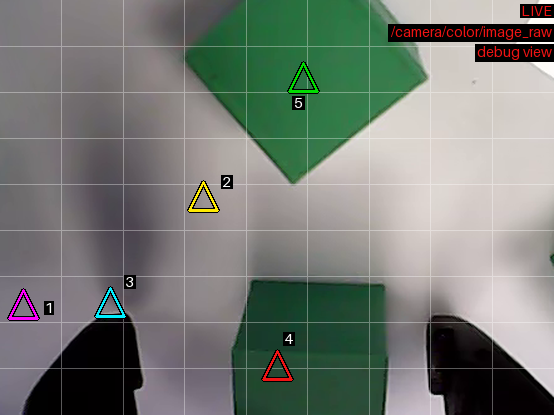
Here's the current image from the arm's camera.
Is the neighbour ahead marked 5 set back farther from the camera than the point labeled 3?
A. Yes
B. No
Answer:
B
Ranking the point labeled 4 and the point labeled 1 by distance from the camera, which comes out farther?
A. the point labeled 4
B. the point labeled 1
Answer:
B
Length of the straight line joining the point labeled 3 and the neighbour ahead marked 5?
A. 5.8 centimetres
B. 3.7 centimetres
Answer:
A
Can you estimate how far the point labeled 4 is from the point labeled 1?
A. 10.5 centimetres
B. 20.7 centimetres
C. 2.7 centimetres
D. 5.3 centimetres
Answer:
D
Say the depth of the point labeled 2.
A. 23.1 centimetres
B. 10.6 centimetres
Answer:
B
